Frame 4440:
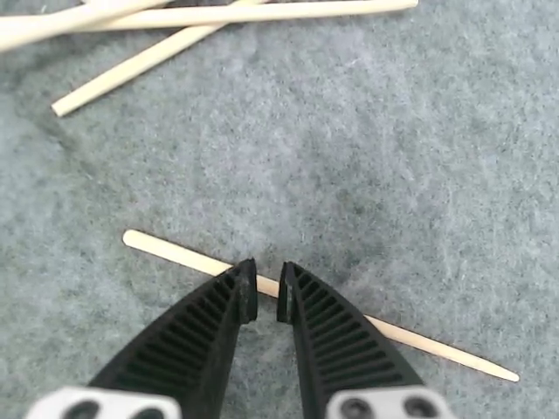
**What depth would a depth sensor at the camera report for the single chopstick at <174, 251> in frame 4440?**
Its depth is about 137 millimeters.

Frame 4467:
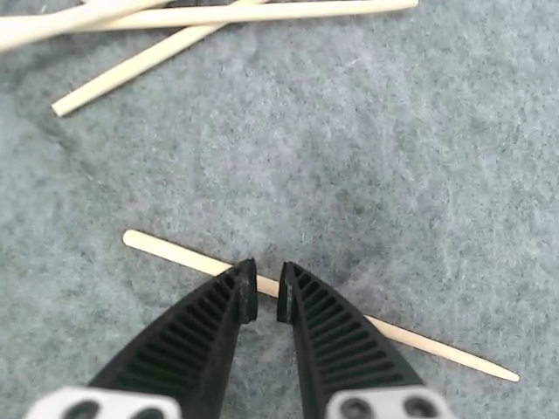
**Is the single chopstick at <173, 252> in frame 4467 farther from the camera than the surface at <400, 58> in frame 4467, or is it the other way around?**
The surface at <400, 58> in frame 4467.

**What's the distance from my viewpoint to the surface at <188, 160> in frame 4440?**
Roughly 146 millimeters.

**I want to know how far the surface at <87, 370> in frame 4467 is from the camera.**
The camera is 125 millimeters from the surface at <87, 370> in frame 4467.

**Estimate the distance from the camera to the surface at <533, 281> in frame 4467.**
About 204 millimeters from the camera.

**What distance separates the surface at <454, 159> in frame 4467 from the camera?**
Somewhere near 196 millimeters.

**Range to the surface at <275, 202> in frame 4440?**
Depth: 157 millimeters.

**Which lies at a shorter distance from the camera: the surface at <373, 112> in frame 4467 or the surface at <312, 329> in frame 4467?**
The surface at <312, 329> in frame 4467 is in front.

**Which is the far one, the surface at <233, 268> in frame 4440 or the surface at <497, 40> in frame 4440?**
The surface at <497, 40> in frame 4440 is the farther one.

